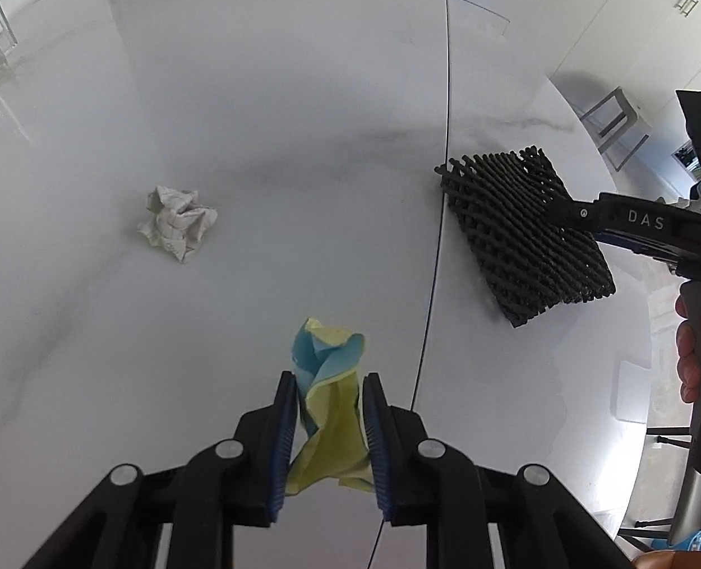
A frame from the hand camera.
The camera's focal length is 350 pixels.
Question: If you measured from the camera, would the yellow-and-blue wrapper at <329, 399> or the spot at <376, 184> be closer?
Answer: The yellow-and-blue wrapper at <329, 399>.

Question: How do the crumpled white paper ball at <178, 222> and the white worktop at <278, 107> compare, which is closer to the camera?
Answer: The crumpled white paper ball.

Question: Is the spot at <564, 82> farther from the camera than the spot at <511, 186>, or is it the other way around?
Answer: The spot at <564, 82>.

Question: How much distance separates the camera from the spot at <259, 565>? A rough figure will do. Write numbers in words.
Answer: One hundred twenty-seven millimetres.

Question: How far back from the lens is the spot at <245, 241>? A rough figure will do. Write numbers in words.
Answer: One hundred eighty-two millimetres.

